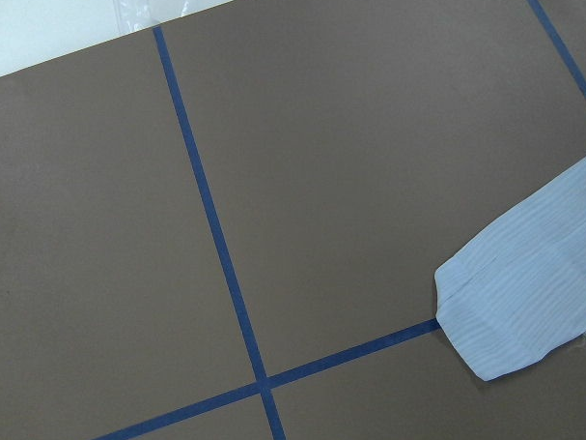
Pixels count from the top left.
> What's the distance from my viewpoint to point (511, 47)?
0.48 m
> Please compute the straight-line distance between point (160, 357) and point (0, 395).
0.15 m
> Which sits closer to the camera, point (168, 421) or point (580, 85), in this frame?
Point (168, 421)
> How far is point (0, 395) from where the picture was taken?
0.41 m
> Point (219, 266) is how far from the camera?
0.43 m
